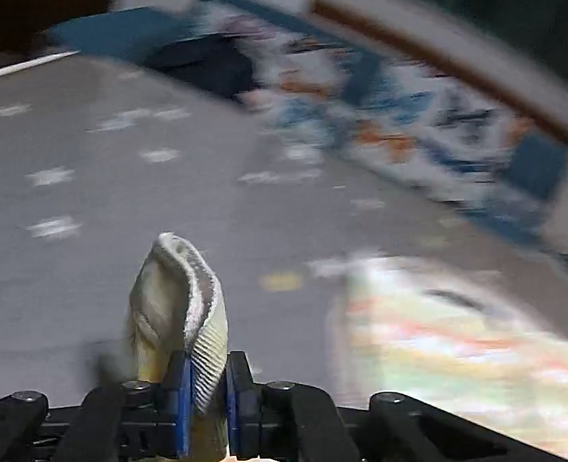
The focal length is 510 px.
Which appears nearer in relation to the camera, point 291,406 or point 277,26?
point 291,406

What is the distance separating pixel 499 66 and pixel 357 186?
7.306 feet

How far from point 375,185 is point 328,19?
5.639ft

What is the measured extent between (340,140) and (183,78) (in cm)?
67.4

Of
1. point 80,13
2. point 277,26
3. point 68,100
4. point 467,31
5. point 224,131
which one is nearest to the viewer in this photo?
point 68,100

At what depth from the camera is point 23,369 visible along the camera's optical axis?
0.21 metres

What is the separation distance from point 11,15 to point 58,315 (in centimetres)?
256.6

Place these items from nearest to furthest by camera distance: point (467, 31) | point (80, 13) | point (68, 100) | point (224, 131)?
point (68, 100) < point (224, 131) < point (80, 13) < point (467, 31)

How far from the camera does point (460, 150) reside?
181.8 cm

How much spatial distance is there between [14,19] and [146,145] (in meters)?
2.31

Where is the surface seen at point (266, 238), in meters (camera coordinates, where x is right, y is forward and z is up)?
(-0.014, 0.406, -0.006)

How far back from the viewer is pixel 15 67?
0.52 m

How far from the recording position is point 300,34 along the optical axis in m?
1.79

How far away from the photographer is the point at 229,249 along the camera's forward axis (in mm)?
372

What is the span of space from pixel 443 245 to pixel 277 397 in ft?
1.57

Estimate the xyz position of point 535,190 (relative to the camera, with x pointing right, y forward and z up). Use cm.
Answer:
(107.0, 193.9, 17.3)

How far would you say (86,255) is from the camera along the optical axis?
0.30m

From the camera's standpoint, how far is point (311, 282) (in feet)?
1.25

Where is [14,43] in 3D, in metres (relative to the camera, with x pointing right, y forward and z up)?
(-1.363, 2.209, 0.992)

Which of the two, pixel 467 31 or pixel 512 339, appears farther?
pixel 467 31

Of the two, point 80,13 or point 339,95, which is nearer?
point 339,95

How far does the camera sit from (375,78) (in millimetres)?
1829

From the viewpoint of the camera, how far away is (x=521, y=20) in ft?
7.99
